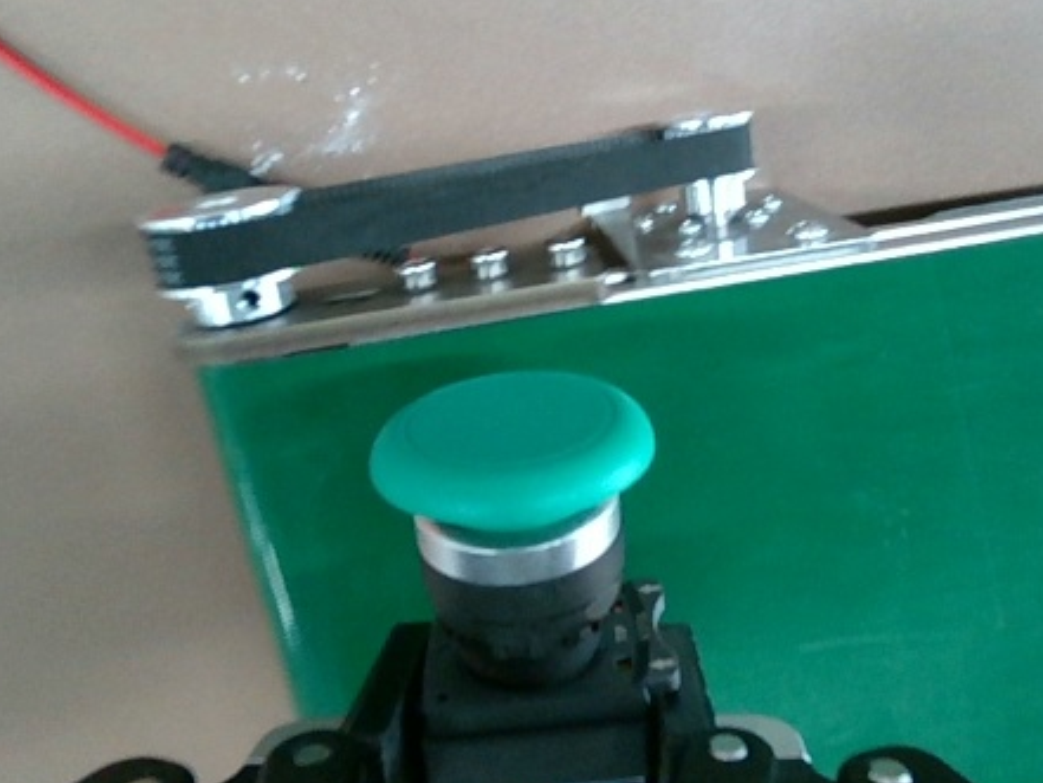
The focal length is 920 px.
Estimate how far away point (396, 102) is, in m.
0.22
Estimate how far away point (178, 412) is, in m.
0.24
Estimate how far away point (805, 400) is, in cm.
18.6
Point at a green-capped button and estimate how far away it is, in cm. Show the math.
Pixel: (516, 450)
Endpoints: (372, 451), (653, 451)
Size in pixels = 653 − 372 = 281 px
Actual size ≈ 3.7 cm
Distance = focal length × actual size ÷ size in pixels = 920 × 3.7 ÷ 281 = 12.1 cm
